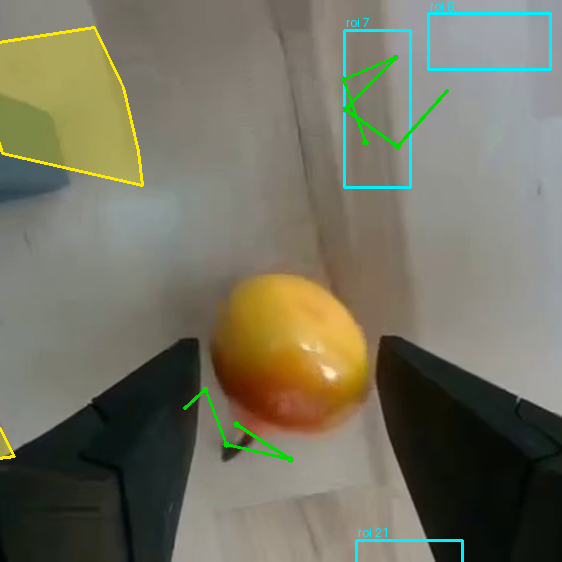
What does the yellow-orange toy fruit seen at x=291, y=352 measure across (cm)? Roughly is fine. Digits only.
3
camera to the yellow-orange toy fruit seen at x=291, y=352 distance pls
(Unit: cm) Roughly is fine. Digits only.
9
